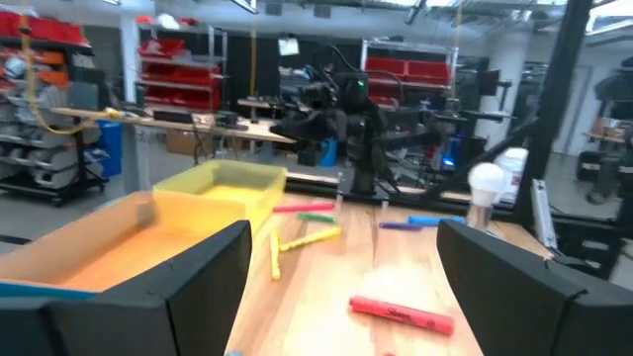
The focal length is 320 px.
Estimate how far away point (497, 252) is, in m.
0.08
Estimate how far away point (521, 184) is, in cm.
71.3
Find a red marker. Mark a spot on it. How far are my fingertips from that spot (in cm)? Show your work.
Where the fingertips would meet: at (349, 237), depth ~ 11.0 cm
Red marker: at (440, 322), depth ~ 36.4 cm
Forward = object depth - fingertip depth = 36.4 - 11.0 = 25.4 cm
Right of the fingertips ~ 12.9 cm
Down from the fingertips ~ 14.3 cm
Straight-line distance = sqrt(forward**2 + right**2 + down**2) = sqrt(25.4**2 + 12.9**2 + 14.3**2) = 31.9 cm
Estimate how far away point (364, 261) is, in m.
0.50
